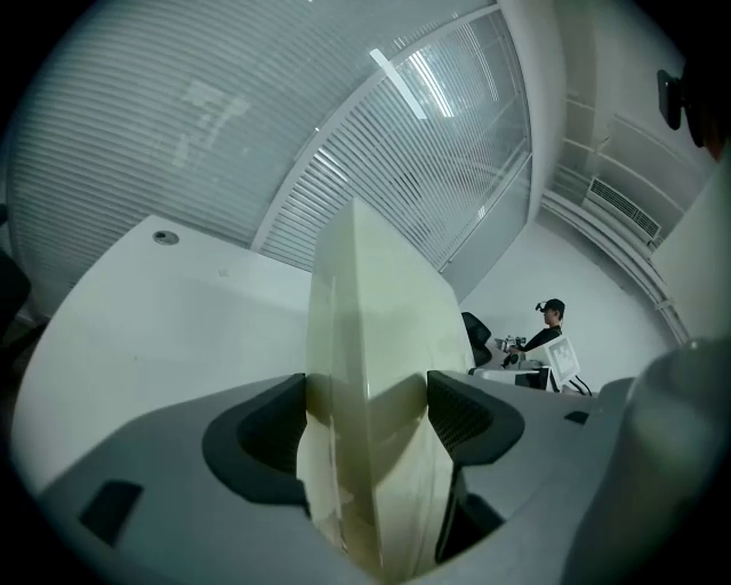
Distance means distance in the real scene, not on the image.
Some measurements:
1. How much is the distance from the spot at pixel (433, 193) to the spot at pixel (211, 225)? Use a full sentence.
The distance of the spot at pixel (433, 193) from the spot at pixel (211, 225) is about 88.4 cm.
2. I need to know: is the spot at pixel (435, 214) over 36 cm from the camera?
Yes.
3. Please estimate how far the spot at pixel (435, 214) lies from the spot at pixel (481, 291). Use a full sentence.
The segment joining the spot at pixel (435, 214) and the spot at pixel (481, 291) has a length of 160.5 cm.
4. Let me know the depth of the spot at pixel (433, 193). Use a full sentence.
The estimated depth of the spot at pixel (433, 193) from the camera is 72.6 cm.
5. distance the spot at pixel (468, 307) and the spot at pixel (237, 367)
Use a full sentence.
The vector from the spot at pixel (468, 307) to the spot at pixel (237, 367) has a length of 232.9 cm.
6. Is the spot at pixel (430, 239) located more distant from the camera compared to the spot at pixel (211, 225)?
Yes.
